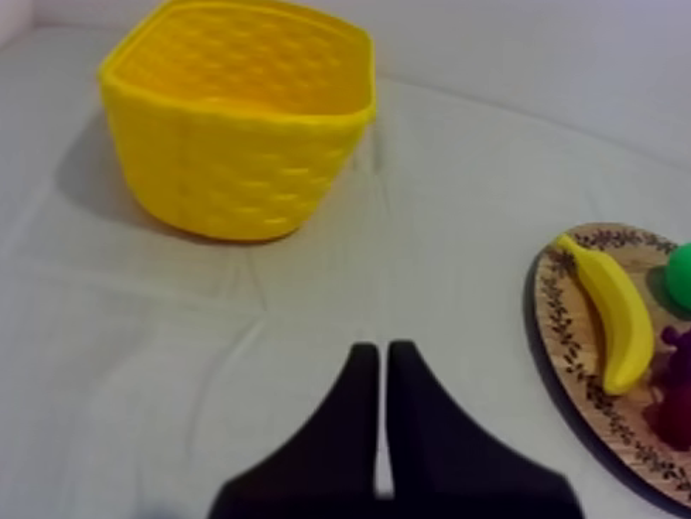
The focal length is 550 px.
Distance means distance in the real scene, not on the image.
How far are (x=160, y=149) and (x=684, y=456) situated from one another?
16.92 inches

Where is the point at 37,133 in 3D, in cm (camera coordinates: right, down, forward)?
(-29.7, -12.0, 45.6)

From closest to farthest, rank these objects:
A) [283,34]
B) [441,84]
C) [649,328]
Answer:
[649,328] → [283,34] → [441,84]

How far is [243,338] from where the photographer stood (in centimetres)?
34.9

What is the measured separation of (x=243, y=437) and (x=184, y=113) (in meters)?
0.193

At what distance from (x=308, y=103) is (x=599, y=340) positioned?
0.342m

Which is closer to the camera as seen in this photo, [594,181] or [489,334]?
[489,334]

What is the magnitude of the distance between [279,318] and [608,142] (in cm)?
58.9

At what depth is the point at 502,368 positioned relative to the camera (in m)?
0.373

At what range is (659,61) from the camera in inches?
24.91

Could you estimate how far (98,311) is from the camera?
13.24 inches

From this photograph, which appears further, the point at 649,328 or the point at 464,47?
the point at 464,47

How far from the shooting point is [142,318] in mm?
340

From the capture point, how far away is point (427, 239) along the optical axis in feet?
1.520

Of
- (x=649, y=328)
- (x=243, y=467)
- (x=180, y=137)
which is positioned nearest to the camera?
(x=243, y=467)

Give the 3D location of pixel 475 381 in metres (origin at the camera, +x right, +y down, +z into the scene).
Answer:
(0.088, 0.083, 0.360)

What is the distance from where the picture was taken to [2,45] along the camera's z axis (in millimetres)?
554

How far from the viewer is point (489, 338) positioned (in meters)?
0.392

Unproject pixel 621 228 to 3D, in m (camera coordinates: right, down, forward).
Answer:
(0.289, -0.033, 0.524)

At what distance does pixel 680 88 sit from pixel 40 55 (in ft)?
2.832

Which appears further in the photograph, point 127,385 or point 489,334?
point 489,334

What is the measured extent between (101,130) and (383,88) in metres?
0.346

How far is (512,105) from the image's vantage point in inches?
27.56
